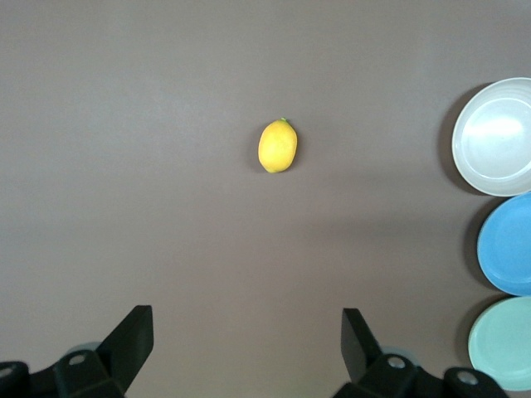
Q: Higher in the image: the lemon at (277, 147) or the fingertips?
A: the lemon at (277, 147)
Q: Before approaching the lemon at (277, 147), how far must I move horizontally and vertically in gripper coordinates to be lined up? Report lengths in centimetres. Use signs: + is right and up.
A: (2.5, 12.0)
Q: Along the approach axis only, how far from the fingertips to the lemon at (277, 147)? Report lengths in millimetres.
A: 362
